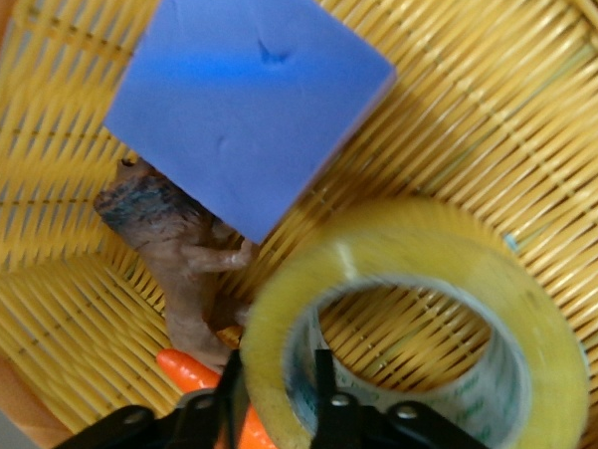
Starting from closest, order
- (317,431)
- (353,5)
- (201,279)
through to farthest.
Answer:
(317,431) → (353,5) → (201,279)

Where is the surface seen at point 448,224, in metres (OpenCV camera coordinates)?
(0.044, 0.000, 0.112)

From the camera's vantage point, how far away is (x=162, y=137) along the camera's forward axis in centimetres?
10.6

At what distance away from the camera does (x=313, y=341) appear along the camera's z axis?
0.16m

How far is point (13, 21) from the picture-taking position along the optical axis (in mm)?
116

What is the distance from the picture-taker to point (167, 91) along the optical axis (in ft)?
0.34

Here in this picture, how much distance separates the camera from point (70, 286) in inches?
7.45

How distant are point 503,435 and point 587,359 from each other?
5.6 cm

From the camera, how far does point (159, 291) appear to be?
0.20m

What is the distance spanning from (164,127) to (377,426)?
0.10 m

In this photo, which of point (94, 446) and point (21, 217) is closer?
point (94, 446)

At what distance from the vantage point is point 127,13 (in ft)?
0.44

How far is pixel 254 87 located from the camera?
0.317 ft

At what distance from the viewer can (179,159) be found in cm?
10.7

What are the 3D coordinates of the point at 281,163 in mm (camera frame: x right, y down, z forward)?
(-5, -16, 101)

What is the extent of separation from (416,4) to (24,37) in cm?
12.7

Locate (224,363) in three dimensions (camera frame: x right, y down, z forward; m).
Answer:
(-0.033, 0.061, 0.169)

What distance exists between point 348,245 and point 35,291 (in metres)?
0.16

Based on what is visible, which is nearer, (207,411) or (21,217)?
(207,411)

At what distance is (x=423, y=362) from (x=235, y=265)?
3.68 inches

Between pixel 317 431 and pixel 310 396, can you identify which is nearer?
pixel 317 431

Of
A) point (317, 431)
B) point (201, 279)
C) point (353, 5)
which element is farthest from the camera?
point (201, 279)

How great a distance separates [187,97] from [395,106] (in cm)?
7.8
